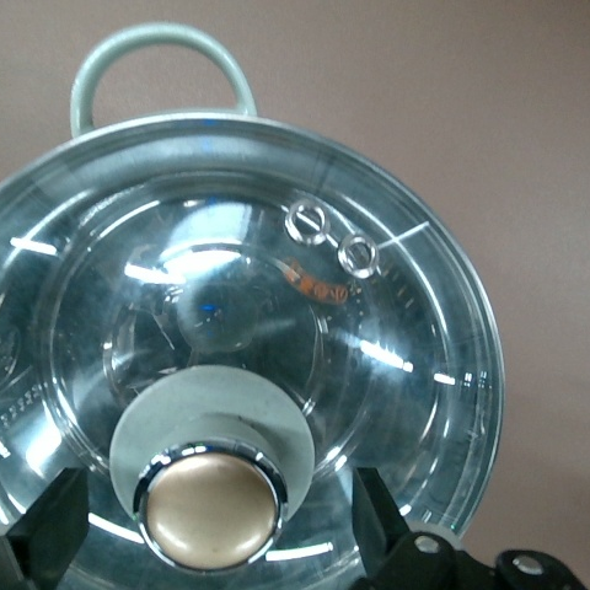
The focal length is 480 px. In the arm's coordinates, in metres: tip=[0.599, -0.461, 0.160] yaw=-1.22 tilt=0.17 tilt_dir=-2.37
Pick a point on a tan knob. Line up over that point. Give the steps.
Tan knob: pixel (210, 507)
Where the gripper would land: (221, 480)
Offset right in the picture ≈ -0.002 m
Offset up in the picture ≈ 0.011 m (as if seen from straight overhead; perspective puts the point's pixel below the landing spot)
Picture right, in the arm's axes = (cos(yaw), sin(yaw)) = (cos(-1.22), sin(-1.22)) = (0.344, -0.939)
Picture up, in the arm's axes = (-sin(yaw), cos(yaw)) = (0.939, 0.344)
Move = offset right * picture right + offset up * picture up = -0.002 * (0.344, -0.939) + 0.011 * (0.939, 0.344) = (0.010, 0.006) m
Target = tip + move = (0.599, -0.461) + (0.010, 0.006) = (0.609, -0.455) m
Distance to move = sqrt(0.010^2 + 0.006^2) = 0.012 m
Lined up already (within 0.02 m)? 0.012 < 0.02, so yes
